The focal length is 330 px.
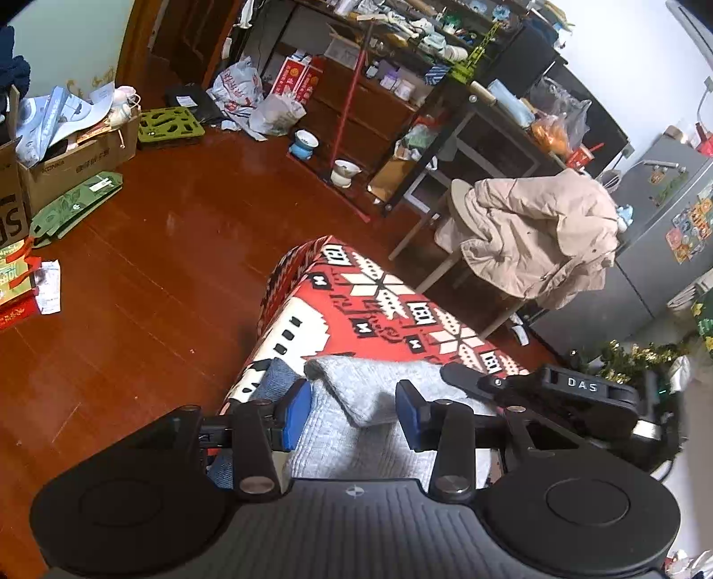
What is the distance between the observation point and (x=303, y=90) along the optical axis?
1.39 metres

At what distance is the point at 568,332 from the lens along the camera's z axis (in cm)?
152.7

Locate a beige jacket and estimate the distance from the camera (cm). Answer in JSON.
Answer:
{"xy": [535, 236], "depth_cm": 88.8}

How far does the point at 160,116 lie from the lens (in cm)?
106.1

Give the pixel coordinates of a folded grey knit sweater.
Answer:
[370,392]

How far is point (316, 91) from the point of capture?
134.0cm

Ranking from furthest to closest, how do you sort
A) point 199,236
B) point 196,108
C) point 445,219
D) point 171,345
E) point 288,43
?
1. point 288,43
2. point 196,108
3. point 445,219
4. point 199,236
5. point 171,345

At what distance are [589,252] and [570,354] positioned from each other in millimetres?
1053

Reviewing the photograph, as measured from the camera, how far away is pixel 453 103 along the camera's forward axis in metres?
1.19

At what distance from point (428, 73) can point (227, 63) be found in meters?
1.04

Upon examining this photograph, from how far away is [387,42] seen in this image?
1.09m

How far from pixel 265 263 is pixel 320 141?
0.83 meters

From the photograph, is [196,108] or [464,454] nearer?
[464,454]

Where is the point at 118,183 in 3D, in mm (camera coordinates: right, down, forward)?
(-778, -418, 824)

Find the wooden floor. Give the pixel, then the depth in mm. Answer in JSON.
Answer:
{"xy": [156, 267], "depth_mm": 790}

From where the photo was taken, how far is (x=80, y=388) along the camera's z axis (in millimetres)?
531

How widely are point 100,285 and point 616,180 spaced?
234.2 centimetres

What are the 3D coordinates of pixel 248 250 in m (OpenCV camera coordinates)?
(-0.336, -0.193, 1.001)

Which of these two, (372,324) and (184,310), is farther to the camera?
(184,310)

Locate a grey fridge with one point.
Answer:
(669, 223)

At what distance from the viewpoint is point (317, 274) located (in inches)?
14.35
